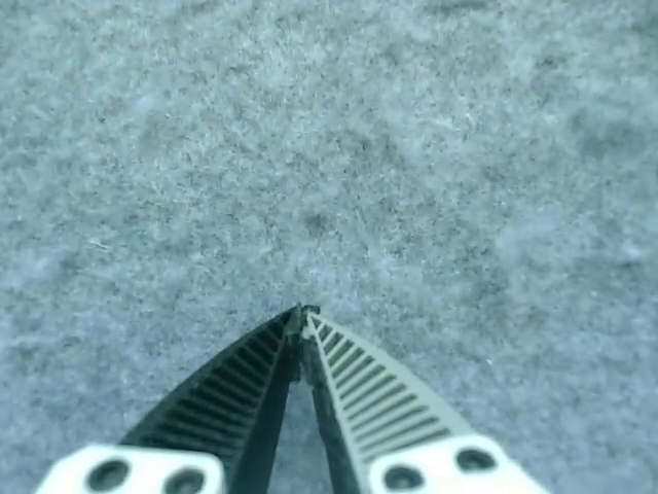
In this image, the depth of the spot at (595, 400) is roughly five inches.
The spot at (353, 145) appears at a camera distance of six inches.
The photo places the spot at (113, 70) at a depth of six inches.
The distance from the camera to the spot at (323, 276) is five inches.
The estimated depth of the spot at (124, 172) from the camera is six inches.
Seen from the camera, the spot at (225, 34) lies at a depth of six inches.
